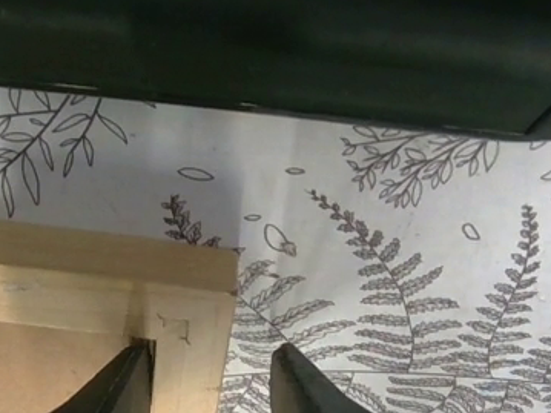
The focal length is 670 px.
Let me check the distance from point (479, 226) to point (209, 28). Give it in centimetres. Tell me briefly.
=> ~7.5 cm
Let me check the distance from point (132, 298) to point (366, 145). Give it in centimetres. Tell me briefly.
=> ~5.5 cm
Let me check the distance from point (59, 353) to point (118, 401). Give it in centimetres. Tell me briefly.
=> ~5.2 cm
What's the camera depth reading for point (508, 246) in centimetres? Tell me briefly.
=> Estimated at 14.4 cm.
What's the range from the camera to point (118, 401) in centimetres? Tell me briefly.
=> The depth is 10.1 cm.
Is point (132, 298) less than 19 cm out from the lens? True or false?
=> true
I'm trying to figure out if point (209, 28) or point (59, 353) is closer to the camera. Which? Tell me briefly.
=> Point (209, 28) is closest.
Range to point (366, 145) in centimetres? Tell me briefly.
=> Its depth is about 13.1 cm.
